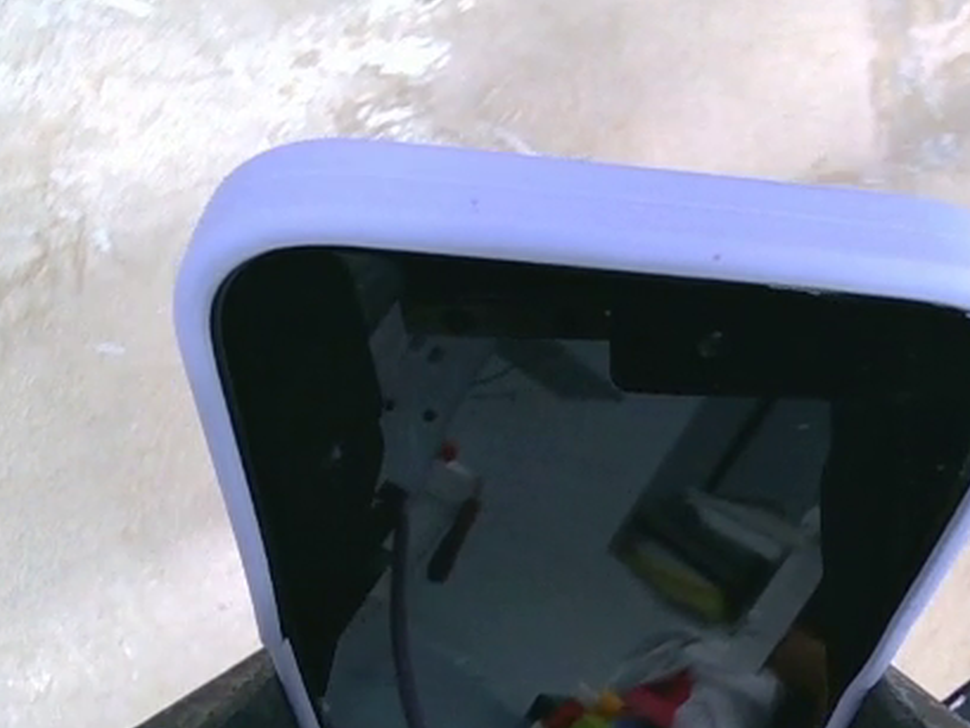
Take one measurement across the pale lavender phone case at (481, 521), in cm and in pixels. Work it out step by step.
Actual size ≈ 7.1 cm
Edges: (223, 495), (950, 570)
Apparent size = √((950 − 223)² + (570 − 495)²) = 731 px
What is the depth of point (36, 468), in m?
0.25
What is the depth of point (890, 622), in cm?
11.1
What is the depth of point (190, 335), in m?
0.08
